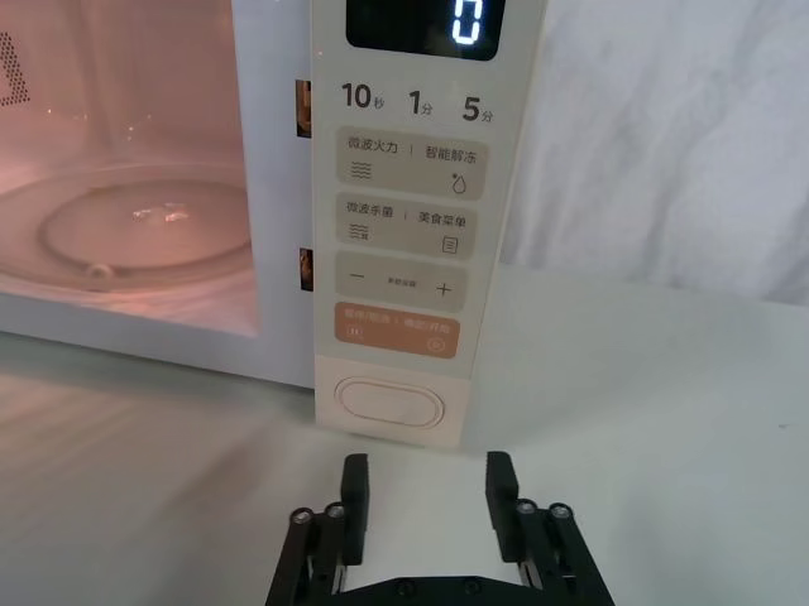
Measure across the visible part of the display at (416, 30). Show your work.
Actual size ≈ 5.3 cm
Edge pixels: (346, 30), (499, 30)
Size in pixels = 499 − 346 = 153 px
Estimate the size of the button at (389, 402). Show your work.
Actual size ≈ 5.8 cm
Edge pixels: (335, 392), (443, 412)
Size in pixels = √((443 − 335)² + (412 − 392)²) = 110 px
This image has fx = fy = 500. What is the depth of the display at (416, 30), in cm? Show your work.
Depth = focal length × actual size ÷ size in pixels = 500 × 5.3 ÷ 153 = 17.3 cm
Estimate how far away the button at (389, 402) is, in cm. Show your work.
Depth = focal length × actual size ÷ size in pixels = 500 × 5.8 ÷ 110 = 26.4 cm
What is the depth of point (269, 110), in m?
0.193
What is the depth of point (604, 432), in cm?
31.8
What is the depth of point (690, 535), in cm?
25.8
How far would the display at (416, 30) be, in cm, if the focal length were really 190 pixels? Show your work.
Depth = focal length × actual size ÷ size in pixels = 190 × 5.3 ÷ 153 = 6.6 cm
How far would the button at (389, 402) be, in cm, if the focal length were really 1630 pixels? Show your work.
Depth = focal length × actual size ÷ size in pixels = 1630 × 5.8 ÷ 110 = 85.9 cm
